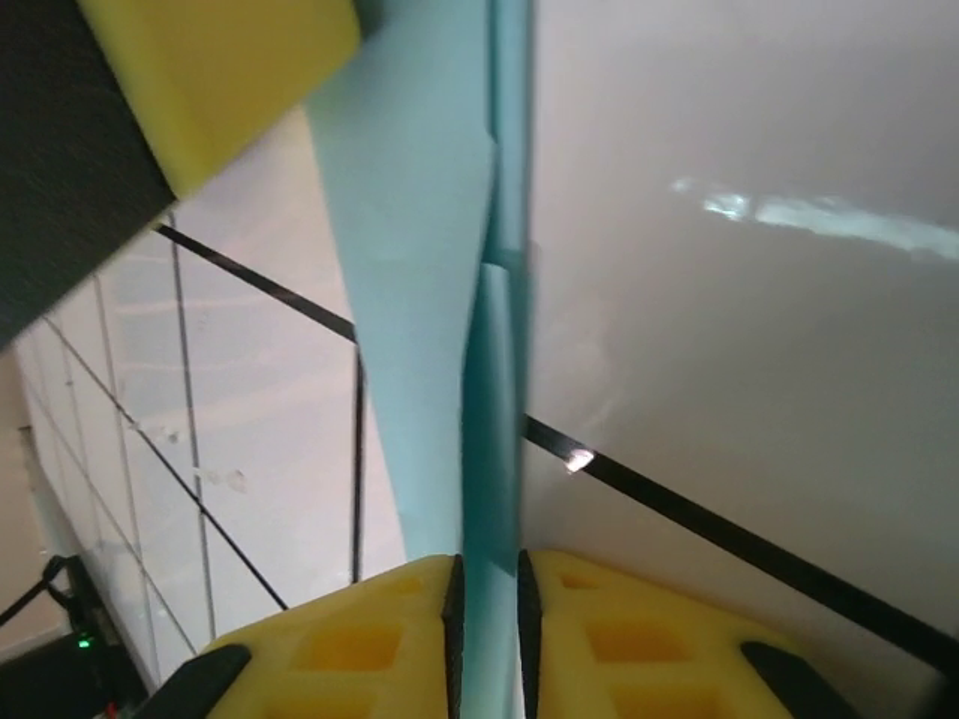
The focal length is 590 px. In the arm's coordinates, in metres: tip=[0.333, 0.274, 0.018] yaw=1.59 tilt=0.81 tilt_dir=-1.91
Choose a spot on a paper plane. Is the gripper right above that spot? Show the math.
Paper plane: at (412, 270)
Going straight down, the gripper lands at: (515, 570)
Error right in the picture ≈ -0.022 m
Error up in the picture ≈ 0.048 m
Picture right, in the arm's axes = (cos(yaw), sin(yaw)) = (cos(1.59), sin(1.59)) = (-0.019, 1.000)
Picture up, in the arm's axes = (-sin(yaw), cos(yaw)) = (-1.000, -0.019)
Move = error right * picture right + error up * picture up = -0.022 * (-0.019, 1.000) + 0.048 * (-1.000, -0.019) = (-0.048, -0.023) m
Target = tip + move = (0.333, 0.274) + (-0.048, -0.023) = (0.285, 0.251) m
Distance to move = sqrt((-0.048)^2 + (-0.023)^2) = 0.053 m
Lined up (within 0.02 m)? 0.053 >= 0.02, so no
